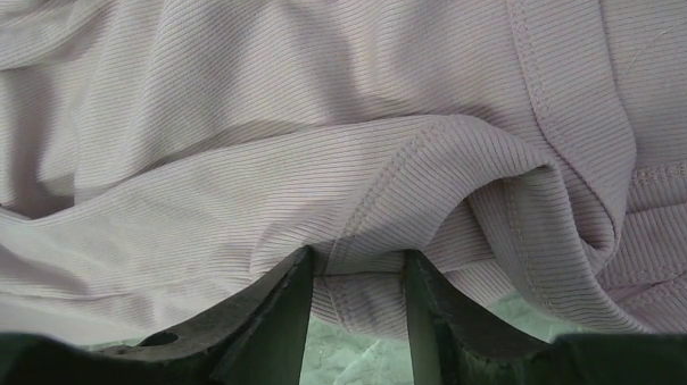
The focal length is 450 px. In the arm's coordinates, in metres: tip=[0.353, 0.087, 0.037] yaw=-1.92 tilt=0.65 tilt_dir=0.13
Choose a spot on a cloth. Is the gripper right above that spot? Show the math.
Cloth: pixel (502, 105)
Spot straight below the gripper: (357, 259)
Offset right in the image ≈ 0.041 m
Offset up in the image ≈ 0.050 m
Image right, in the arm's axes = (cos(yaw), sin(yaw)) = (cos(-1.92), sin(-1.92)) = (-0.342, -0.940)
Image up, in the arm's axes = (-sin(yaw), cos(yaw)) = (0.940, -0.342)
Move = offset right · image right + offset up · image up = 0.041 · (-0.342, -0.940) + 0.050 · (0.940, -0.342) = (0.033, -0.056) m
New position = tip + move = (0.353, 0.087) + (0.033, -0.056) = (0.386, 0.031) m
Length of the move = √(0.033² + (-0.056)²) = 0.065 m
Lined up (within 0.02 m)? 0.065 ≥ 0.02, so no
